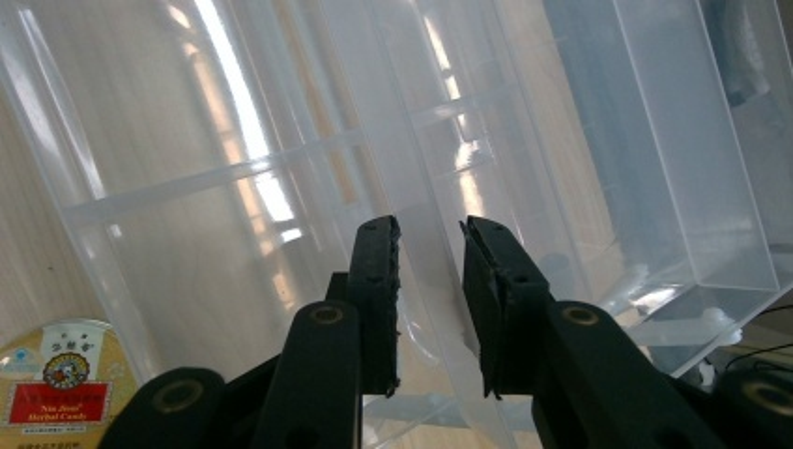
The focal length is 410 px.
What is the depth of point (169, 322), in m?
0.235
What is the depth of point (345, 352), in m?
0.063
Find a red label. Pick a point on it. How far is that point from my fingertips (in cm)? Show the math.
Where the fingertips would meet: pixel (427, 248), depth ≈ 11.2 cm
Red label: pixel (42, 406), depth ≈ 19.0 cm
Ahead = object depth - fingertip depth = 19.0 - 11.2 = 7.8 cm
Right of the fingertips ≈ -17.5 cm
Down from the fingertips ≈ 7.9 cm
Distance = √(ahead² + right² + down²) = √(7.8² + (-17.5)² + 7.9²) = 20.7 cm
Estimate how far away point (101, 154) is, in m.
0.226
